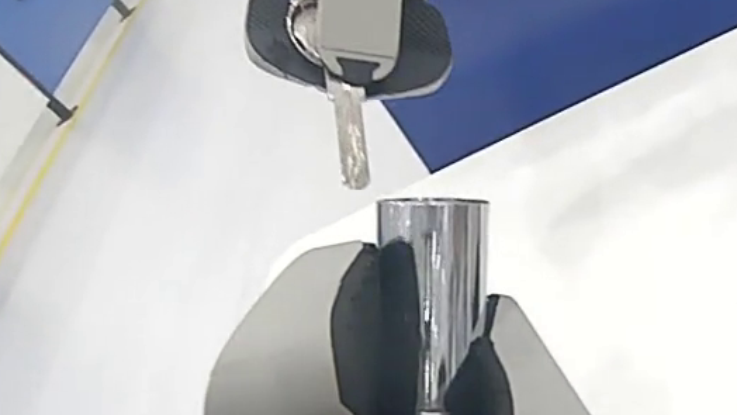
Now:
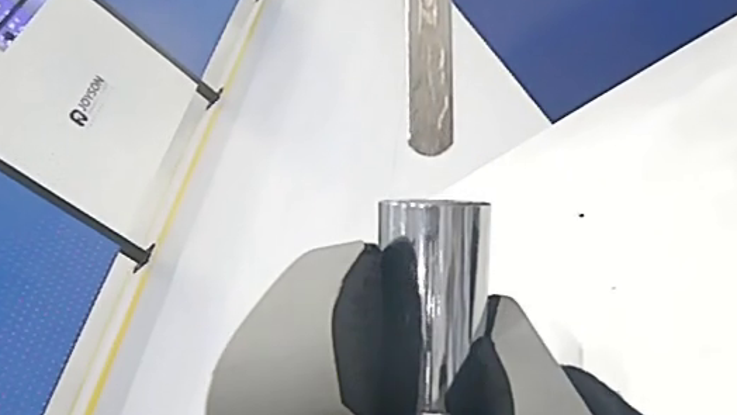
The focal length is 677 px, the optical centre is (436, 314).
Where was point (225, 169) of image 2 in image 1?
[74, 190]
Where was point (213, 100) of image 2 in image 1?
[64, 117]
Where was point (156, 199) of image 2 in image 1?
out of view
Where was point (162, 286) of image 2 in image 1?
out of view
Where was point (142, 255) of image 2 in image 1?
out of view
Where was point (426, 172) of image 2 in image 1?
[294, 210]
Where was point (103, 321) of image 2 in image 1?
out of view
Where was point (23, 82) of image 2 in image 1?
out of view
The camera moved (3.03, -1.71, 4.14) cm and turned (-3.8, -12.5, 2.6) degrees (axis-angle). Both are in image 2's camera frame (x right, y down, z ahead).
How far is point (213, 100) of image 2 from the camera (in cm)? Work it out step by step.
Match in image 1: (64, 117)
Lens distortion: too large to triangulate
Depth ≈ 443.0 cm
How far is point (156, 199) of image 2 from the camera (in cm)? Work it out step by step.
Match in image 1: out of view, so can't triangulate
Depth ≈ 383.3 cm
